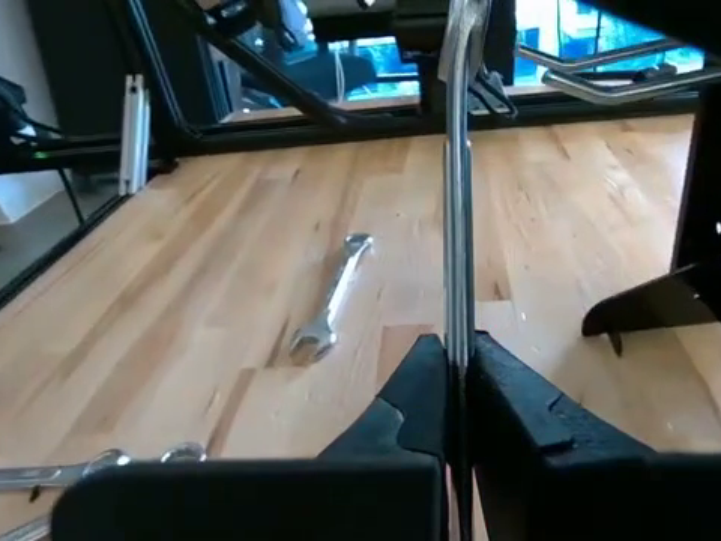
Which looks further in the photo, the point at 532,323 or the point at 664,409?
the point at 532,323

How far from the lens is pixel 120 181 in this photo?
602 millimetres

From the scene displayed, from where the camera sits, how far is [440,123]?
1.997 feet

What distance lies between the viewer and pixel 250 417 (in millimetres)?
280

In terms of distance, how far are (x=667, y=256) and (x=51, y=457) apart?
0.410 meters

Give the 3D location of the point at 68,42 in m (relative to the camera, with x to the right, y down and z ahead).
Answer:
(-1.300, -1.021, 2.311)

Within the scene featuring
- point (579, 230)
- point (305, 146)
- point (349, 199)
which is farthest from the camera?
point (305, 146)

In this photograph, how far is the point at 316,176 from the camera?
0.555 meters

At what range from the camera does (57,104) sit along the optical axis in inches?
99.39

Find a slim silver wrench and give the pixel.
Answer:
[455,196]

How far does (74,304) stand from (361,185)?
10.94 inches

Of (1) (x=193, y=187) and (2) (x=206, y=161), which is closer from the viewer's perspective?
(1) (x=193, y=187)

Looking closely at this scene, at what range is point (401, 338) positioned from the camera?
0.312 metres

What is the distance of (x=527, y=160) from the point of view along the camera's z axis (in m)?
0.507

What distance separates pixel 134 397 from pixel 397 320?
0.168 m

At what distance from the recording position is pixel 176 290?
1.325 feet

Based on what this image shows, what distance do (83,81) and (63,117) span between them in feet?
0.874

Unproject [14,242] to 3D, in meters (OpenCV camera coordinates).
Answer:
(-1.614, -0.131, 2.444)
